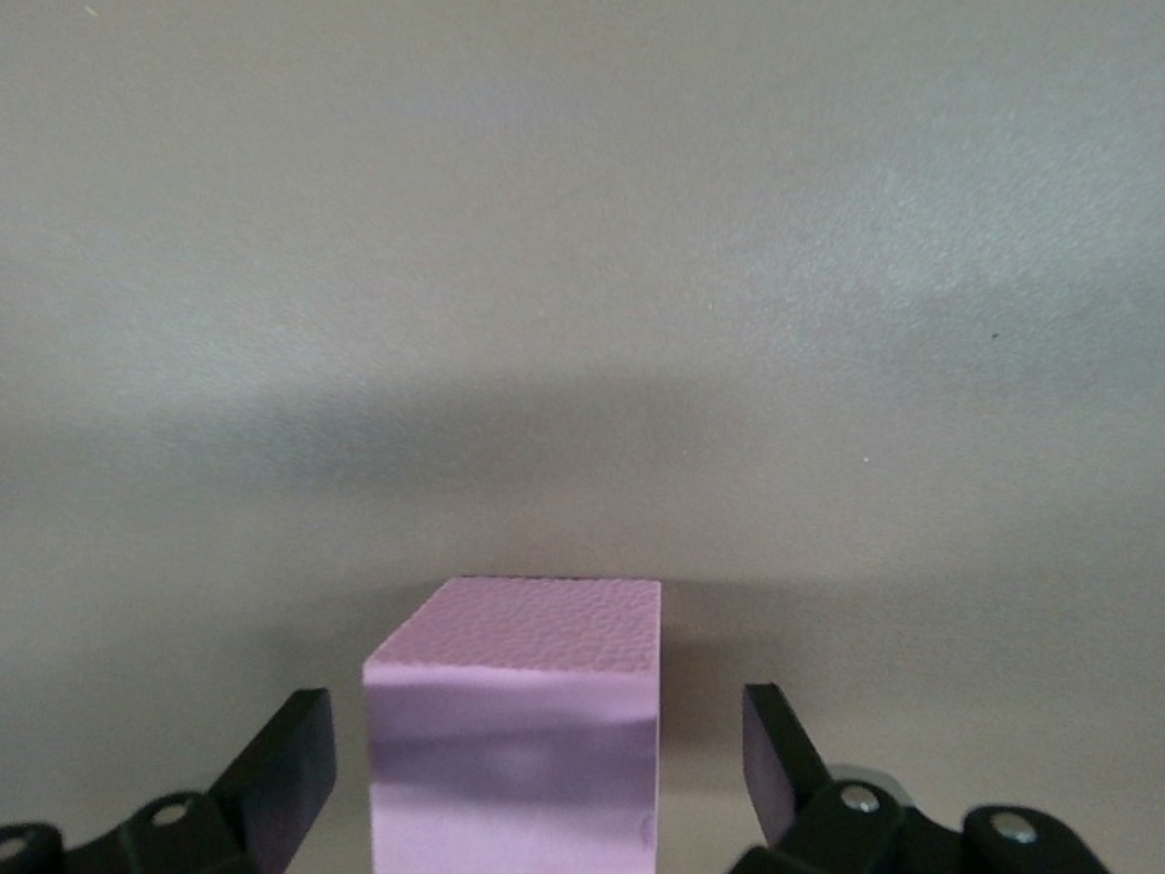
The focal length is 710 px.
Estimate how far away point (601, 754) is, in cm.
12.9
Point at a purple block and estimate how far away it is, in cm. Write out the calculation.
Position in the image: (516, 691)
Opposite edges: (370, 725), (658, 725)
Span in pixels = 658 - 370 = 288 px
Physical span: about 5.5 cm
Distance from the camera = focal length * physical span / span in pixels = 710 * 5.5 / 288 = 13.6 cm
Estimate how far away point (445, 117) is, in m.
0.183
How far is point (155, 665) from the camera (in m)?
0.211
